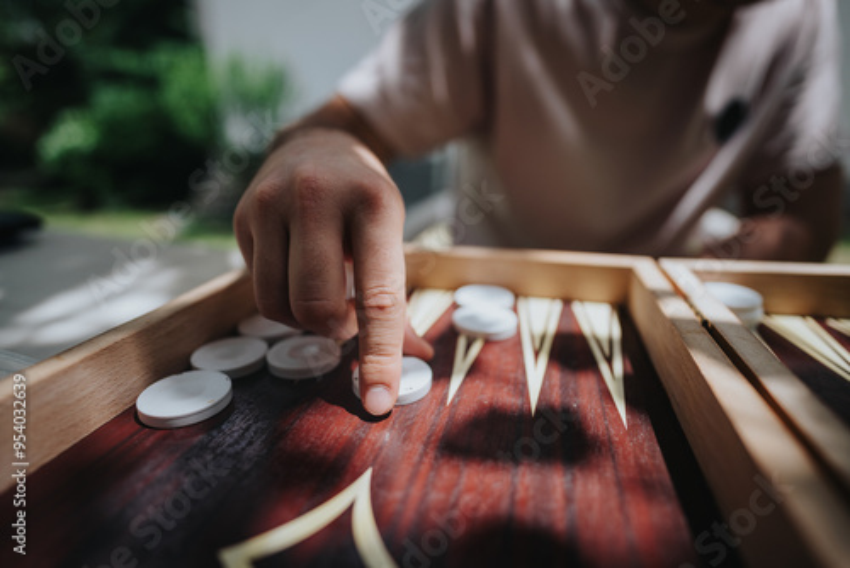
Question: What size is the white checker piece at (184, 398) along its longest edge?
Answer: 3.2 cm end to end.

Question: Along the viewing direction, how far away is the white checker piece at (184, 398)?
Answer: Roughly 17.7 cm from the viewpoint.

